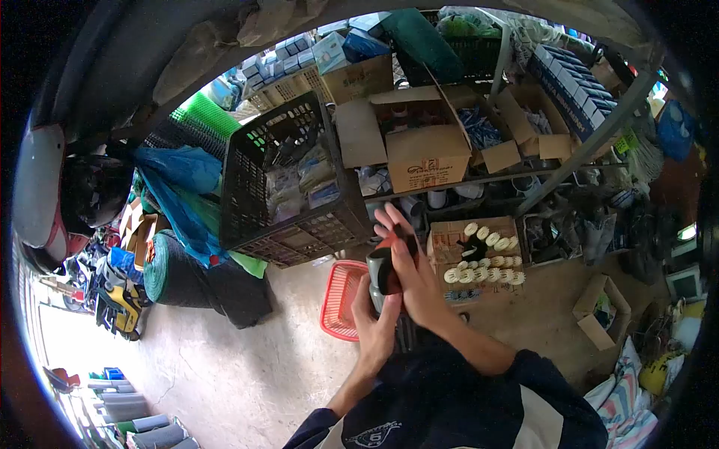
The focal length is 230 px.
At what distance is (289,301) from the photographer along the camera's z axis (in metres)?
1.53

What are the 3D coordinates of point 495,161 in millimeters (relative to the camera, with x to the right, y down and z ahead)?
(416, -212, 617)

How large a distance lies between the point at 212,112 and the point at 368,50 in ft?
4.02

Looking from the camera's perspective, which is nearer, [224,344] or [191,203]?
[191,203]

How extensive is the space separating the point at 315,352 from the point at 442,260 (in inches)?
41.76

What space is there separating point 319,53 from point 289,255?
71.1cm

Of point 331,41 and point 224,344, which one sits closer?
point 331,41

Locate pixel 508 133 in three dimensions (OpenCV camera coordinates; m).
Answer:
(0.493, -0.325, 0.619)

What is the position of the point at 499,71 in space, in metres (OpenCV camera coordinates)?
(0.540, -0.628, 0.632)

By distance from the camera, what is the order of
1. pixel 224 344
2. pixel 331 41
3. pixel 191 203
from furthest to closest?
1. pixel 224 344
2. pixel 331 41
3. pixel 191 203

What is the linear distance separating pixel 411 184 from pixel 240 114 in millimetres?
2276

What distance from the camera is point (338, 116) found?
621mm

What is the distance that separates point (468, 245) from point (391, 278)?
0.98m

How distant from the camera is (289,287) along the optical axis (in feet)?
5.15

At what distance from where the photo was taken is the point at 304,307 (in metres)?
1.51

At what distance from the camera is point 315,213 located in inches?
19.15

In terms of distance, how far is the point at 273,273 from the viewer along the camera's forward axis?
1610 mm

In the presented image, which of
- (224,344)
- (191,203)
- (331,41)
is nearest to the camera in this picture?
(191,203)

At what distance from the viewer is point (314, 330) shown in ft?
4.80

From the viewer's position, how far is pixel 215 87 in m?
1.20

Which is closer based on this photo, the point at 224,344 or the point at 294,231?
the point at 294,231

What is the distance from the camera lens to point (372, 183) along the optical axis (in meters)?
0.82

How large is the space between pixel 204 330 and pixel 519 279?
248.4cm
